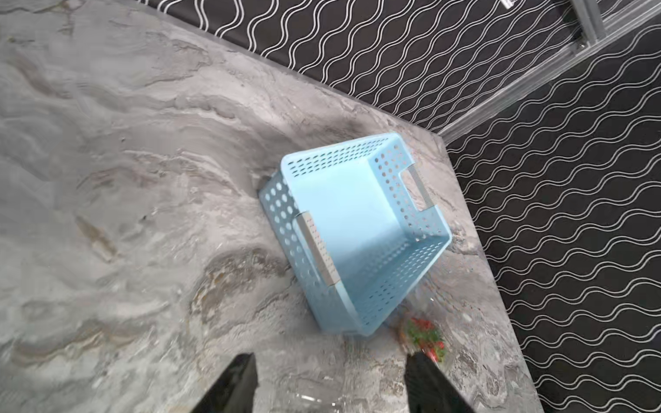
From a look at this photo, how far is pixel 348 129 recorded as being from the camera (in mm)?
588

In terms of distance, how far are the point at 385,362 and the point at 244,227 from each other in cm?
27.4

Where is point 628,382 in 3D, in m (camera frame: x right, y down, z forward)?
(0.625, 0.346, 0.600)

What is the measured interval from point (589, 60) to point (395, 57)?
492 millimetres

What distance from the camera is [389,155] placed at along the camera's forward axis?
0.55m

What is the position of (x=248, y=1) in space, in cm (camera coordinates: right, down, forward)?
(-12.2, -28.6, 43.7)

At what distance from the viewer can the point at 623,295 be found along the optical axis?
613 mm

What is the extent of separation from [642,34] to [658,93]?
132 millimetres

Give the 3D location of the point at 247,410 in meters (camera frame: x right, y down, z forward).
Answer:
(-0.025, 0.058, 0.088)

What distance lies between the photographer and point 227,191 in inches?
14.38

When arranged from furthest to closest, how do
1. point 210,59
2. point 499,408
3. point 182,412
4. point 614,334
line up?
point 614,334 → point 499,408 → point 210,59 → point 182,412

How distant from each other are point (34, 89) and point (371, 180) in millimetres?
464

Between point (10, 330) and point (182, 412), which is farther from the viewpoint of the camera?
point (182, 412)

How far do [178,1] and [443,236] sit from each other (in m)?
0.53

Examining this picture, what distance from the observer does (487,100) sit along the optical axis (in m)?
0.83

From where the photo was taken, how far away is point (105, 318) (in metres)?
0.25

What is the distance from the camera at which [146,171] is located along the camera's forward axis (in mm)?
314

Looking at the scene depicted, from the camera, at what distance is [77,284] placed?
246 millimetres

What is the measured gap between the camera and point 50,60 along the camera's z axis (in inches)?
11.61

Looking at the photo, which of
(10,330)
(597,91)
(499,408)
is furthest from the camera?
(597,91)

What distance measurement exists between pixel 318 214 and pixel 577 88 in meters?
0.73

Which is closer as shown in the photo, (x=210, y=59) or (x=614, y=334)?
(x=210, y=59)

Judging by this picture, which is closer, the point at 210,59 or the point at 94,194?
the point at 94,194
